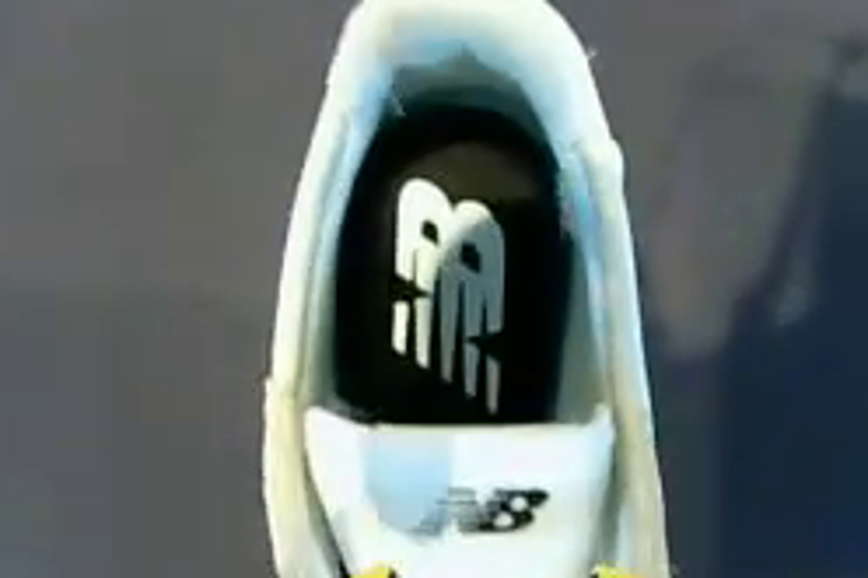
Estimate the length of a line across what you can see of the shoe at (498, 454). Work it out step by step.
Physical size ≈ 7.6 cm
Edge pixels: (263, 482), (652, 437)
Size in pixels = sqrt((652 - 263)^2 + (482 - 437)^2) = 392 px
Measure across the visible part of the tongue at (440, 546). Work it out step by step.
Physical size ≈ 4.8 cm
Edge pixels: (341, 546), (596, 546)
Size in pixels = 596 - 341 = 255 px
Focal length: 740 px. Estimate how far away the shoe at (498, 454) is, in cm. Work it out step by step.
Distance = focal length * physical size / size in pixels = 740 * 7.6 / 392 = 14.3 cm
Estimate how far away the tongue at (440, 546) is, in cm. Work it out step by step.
Distance = focal length * physical size / size in pixels = 740 * 4.8 / 255 = 13.9 cm
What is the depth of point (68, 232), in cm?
22.9
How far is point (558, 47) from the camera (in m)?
0.12
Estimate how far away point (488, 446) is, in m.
0.14
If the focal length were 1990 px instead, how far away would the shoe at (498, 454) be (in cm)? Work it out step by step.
Distance = focal length * physical size / size in pixels = 1990 * 7.6 / 392 = 38.6 cm
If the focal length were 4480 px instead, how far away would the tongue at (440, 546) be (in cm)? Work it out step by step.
Distance = focal length * physical size / size in pixels = 4480 * 4.8 / 255 = 84.3 cm
